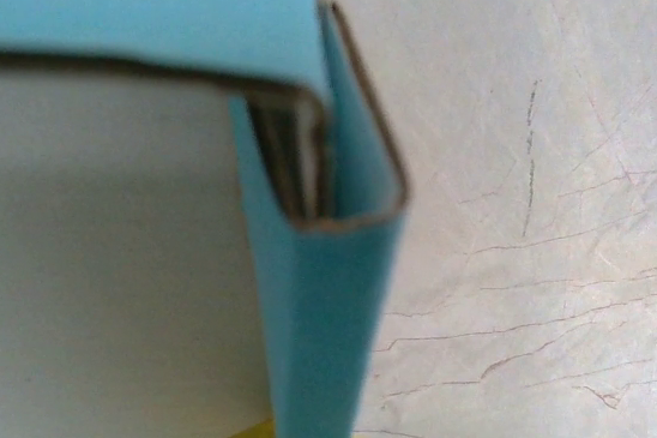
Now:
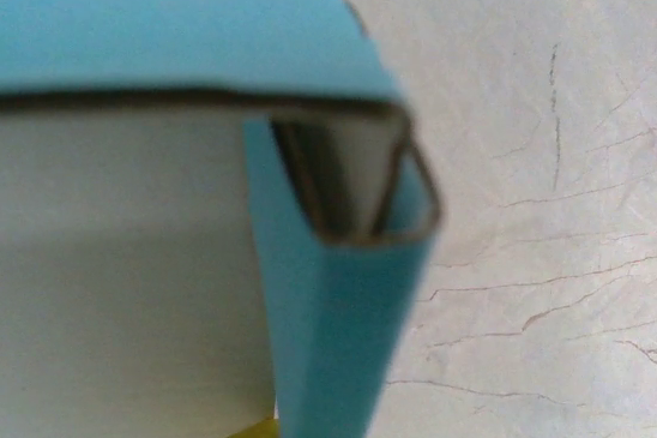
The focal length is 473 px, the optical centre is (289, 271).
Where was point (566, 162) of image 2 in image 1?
[538, 207]
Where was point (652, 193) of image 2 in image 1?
[623, 240]
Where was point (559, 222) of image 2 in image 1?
[526, 269]
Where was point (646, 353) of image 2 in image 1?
[602, 398]
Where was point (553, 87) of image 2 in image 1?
[530, 127]
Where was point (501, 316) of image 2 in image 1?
[461, 364]
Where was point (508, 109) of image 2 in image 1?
[482, 151]
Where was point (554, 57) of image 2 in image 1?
[534, 94]
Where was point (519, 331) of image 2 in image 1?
[478, 379]
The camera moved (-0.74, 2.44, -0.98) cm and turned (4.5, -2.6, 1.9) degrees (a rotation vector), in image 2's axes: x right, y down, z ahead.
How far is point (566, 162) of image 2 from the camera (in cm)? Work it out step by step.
In image 1: (538, 207)
Lens distortion: small
Corrected for the turn = (538, 207) rotated by (-4.5, 2.6, -1.9) degrees = (562, 235)
Parallax in y = 235 - 162 = 73 px
Pixels from centre = 235 - 271 = -36 px
Depth = (focal length * move down - pixels from centre * move ahead) / parallax = (473 * 2.44 - (-36) * (-0.98)) / 73 = (1154.12 - 35.28) / 73 = 1118.84 / 73 = 15.3 cm
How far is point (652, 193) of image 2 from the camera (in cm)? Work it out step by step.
In image 1: (623, 240)
Lens distortion: small
Corrected for the turn = (623, 240) rotated by (-4.5, 2.6, -1.9) degrees = (655, 265)
Parallax in y = 265 - 193 = 72 px
Pixels from centre = 265 - 271 = -6 px
Depth = (focal length * move down - pixels from centre * move ahead) / parallax = (473 * 2.44 - (-6) * (-0.98)) / 72 = (1154.12 - 5.88) / 72 = 1148.24 / 72 = 15.9 cm
